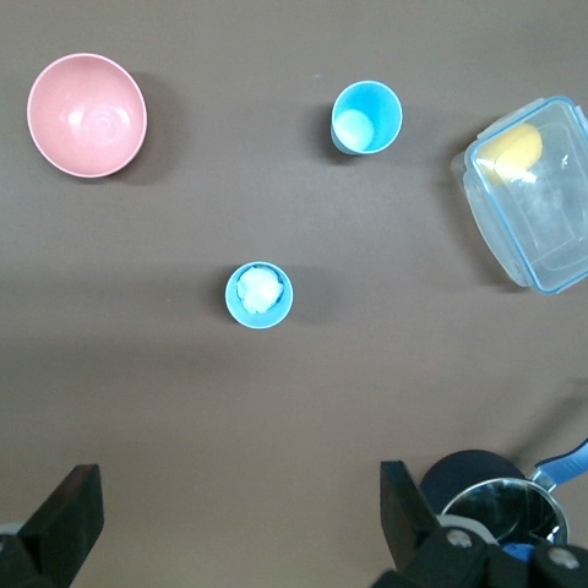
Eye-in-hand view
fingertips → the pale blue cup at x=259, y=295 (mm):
439
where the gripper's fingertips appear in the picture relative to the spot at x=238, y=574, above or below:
above
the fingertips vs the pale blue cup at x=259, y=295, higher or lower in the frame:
lower
